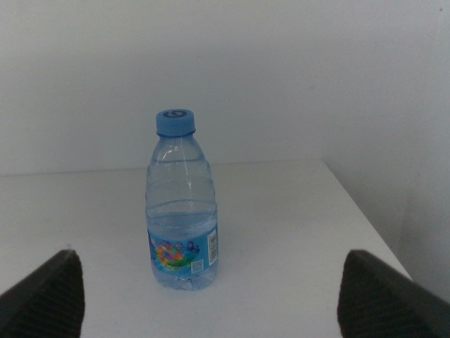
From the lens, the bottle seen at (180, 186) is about 35.8 centimetres away.
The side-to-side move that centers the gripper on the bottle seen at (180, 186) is 1.5 centimetres to the left.
